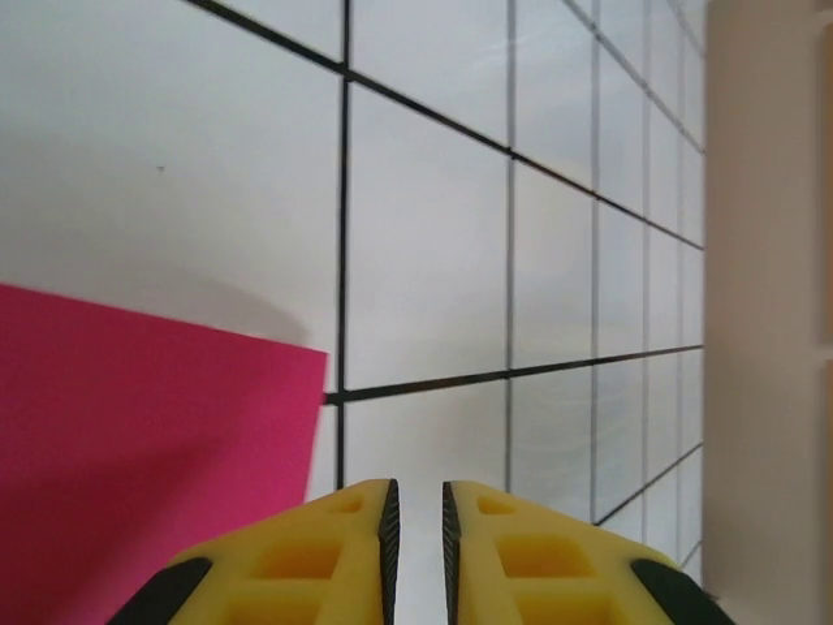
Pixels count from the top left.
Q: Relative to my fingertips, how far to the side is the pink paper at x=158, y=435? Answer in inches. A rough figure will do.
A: 2 inches to the left
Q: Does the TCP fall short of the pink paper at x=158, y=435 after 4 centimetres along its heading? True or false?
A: false
